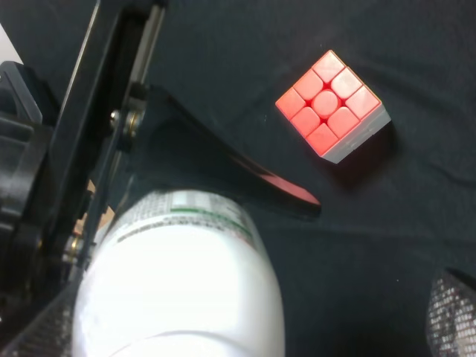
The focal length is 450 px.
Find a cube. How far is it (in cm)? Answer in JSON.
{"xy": [329, 105], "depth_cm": 32.5}
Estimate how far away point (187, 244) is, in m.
0.112
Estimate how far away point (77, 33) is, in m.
0.504
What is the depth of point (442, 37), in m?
0.351
